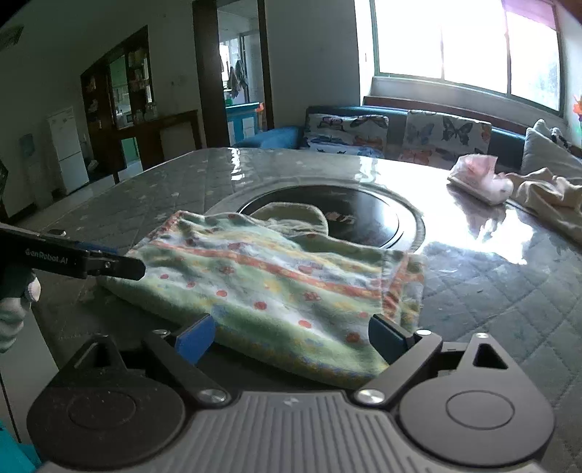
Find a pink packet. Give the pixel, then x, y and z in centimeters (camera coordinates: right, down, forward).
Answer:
(475, 178), at (33.3, -13.2, 39.1)

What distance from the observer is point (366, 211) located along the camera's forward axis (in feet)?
1.227

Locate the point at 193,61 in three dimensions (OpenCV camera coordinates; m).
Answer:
(-1.014, -1.984, 2.165)

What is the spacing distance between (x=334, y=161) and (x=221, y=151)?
1.269 feet

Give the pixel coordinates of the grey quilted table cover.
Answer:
(509, 309)

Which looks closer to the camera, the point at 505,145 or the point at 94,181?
the point at 505,145

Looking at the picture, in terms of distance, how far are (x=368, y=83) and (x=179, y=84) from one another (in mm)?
1973

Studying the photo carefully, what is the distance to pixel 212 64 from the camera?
7.321ft

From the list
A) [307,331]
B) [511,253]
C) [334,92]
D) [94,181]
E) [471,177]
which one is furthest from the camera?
[94,181]

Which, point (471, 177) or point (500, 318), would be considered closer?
point (500, 318)

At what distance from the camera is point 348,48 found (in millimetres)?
1594

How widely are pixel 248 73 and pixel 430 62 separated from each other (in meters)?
2.917

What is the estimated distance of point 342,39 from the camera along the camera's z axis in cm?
156.7

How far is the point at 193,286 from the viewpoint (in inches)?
8.60

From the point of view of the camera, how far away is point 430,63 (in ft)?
6.135

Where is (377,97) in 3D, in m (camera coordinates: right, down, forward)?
(0.725, -1.293, 1.907)

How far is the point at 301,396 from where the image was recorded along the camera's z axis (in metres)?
0.056

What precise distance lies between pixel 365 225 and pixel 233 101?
4076 millimetres

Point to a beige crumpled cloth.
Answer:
(549, 197)

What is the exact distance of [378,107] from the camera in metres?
1.772

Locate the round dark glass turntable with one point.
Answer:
[363,218]
